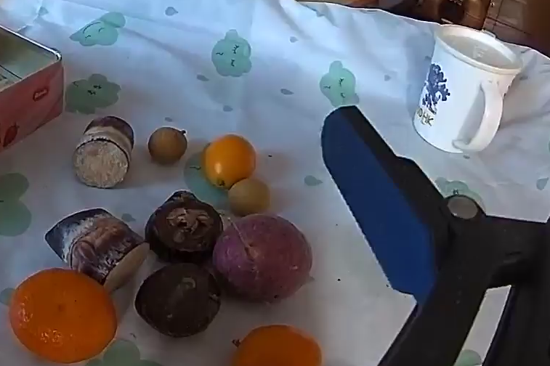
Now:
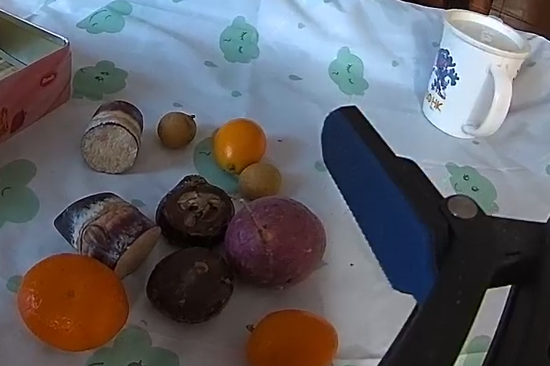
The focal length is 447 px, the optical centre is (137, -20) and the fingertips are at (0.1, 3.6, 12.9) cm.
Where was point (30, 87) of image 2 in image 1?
[23, 101]
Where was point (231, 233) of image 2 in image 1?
[219, 250]
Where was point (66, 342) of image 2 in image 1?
[56, 354]
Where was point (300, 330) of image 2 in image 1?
[285, 345]
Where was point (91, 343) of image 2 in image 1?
[80, 356]
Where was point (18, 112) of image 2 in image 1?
[11, 126]
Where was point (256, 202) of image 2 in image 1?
[243, 220]
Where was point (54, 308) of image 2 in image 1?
[44, 322]
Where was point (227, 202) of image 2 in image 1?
[215, 218]
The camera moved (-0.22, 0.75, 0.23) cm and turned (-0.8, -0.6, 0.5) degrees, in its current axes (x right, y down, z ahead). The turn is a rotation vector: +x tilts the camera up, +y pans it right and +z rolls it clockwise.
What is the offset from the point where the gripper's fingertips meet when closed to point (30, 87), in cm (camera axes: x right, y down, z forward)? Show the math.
Same point in image 1: (23, 101)
Lens distortion: small
Corrected for the turn = (23, 101) rotated by (0.8, 0.6, -0.5) degrees = (29, 95)
Parallax in y = 95 - 87 = 8 px, too small to triangulate
Depth ≈ 29.7 cm
Right of the camera ≈ -7.3 cm
Down from the camera ≈ 7.4 cm
Offset = (right, down, depth) - fingertips = (-7.3, 7.4, 29.7) - (0.1, 3.6, 12.9) = (-7.4, 3.8, 16.8) cm
Between the fingers? no
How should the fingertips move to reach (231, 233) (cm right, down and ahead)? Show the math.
Same point in image 1: (219, 250)
Lens distortion: too large to triangulate
Depth ≈ 19.0 cm
Right of the camera ≈ 4.6 cm
Down from the camera ≈ 12.4 cm
Offset = (right, down, depth) - fingertips = (4.6, 12.4, 19.0) - (0.1, 3.6, 12.9) = (4.5, 8.8, 6.1) cm
Between the fingers? no
